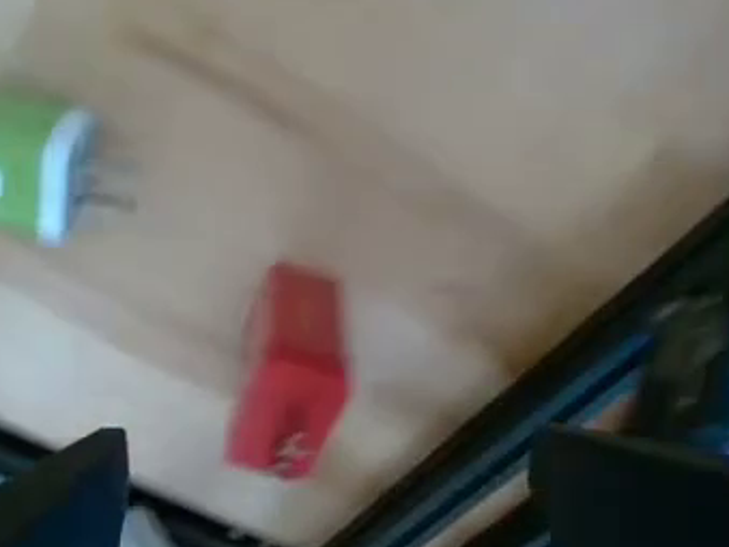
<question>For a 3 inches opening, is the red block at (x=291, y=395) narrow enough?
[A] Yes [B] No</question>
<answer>[A] Yes</answer>
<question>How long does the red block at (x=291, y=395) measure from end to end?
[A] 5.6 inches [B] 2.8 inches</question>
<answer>[B] 2.8 inches</answer>
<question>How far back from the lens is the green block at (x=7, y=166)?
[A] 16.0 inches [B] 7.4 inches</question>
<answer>[B] 7.4 inches</answer>
